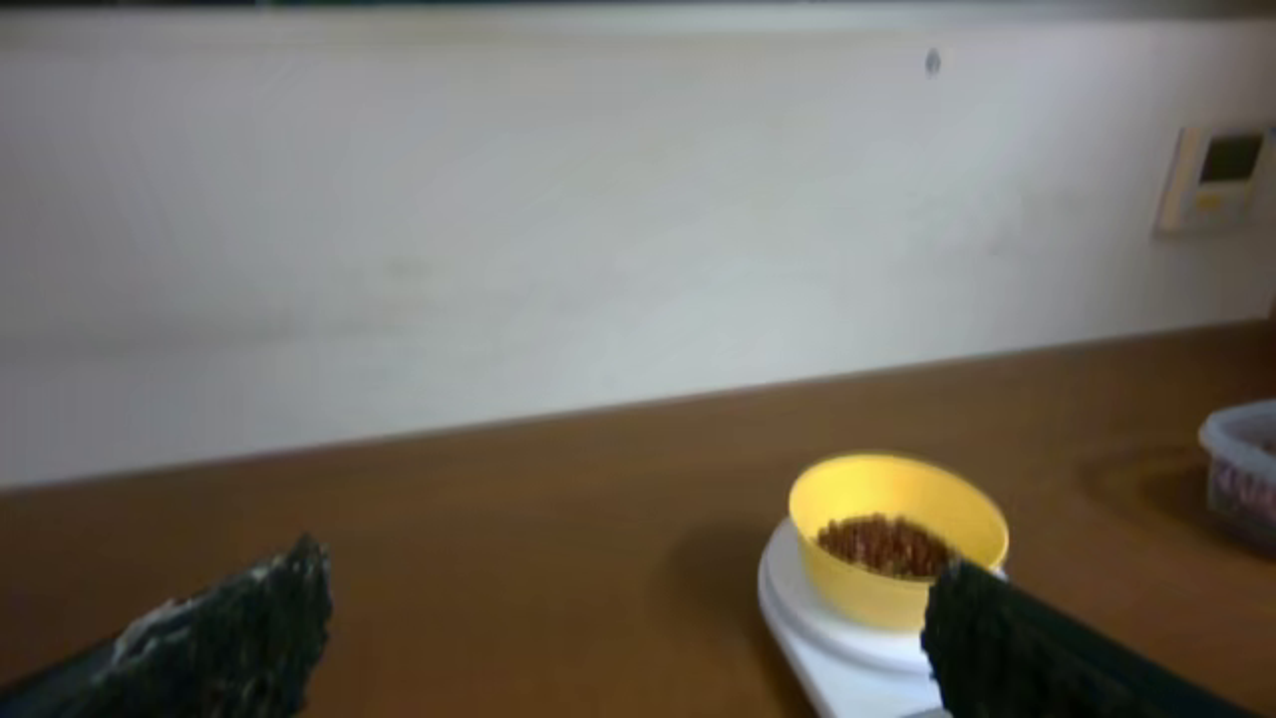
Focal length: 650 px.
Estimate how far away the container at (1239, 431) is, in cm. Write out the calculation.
Actual size ≈ 9.4 cm
Edges: (1238, 407), (1238, 531)
Size in the image = 531 - 407 = 124 px
Distance = focal length × actual size / size in the image = 650 × 9.4 / 124 = 49.3 cm
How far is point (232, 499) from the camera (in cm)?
55.5
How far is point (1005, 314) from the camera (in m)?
0.776
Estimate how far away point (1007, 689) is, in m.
0.081
